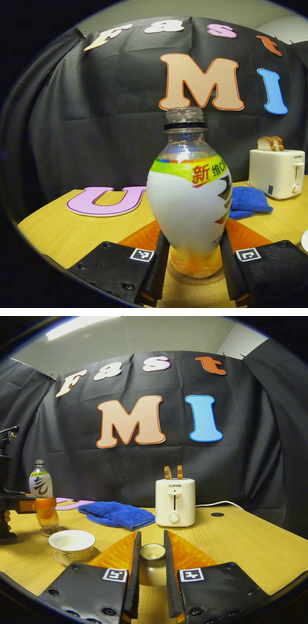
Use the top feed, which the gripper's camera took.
I need to know which is nearer the camera, the spot at x=237, y=164 or the toaster near x=276, y=173. the toaster near x=276, y=173
What's the distance to the spot at x=212, y=125 from the camera position? 500 millimetres
In this picture, how far from the camera is the spot at x=147, y=146? 542 millimetres
